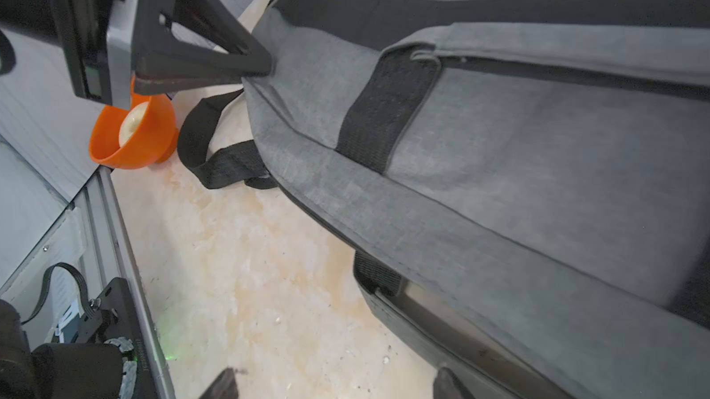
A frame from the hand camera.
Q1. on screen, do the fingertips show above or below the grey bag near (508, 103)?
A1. below

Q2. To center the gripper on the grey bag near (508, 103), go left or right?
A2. right

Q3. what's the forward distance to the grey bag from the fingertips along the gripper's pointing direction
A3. ~62 millimetres

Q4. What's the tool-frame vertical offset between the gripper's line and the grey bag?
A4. 66 millimetres up

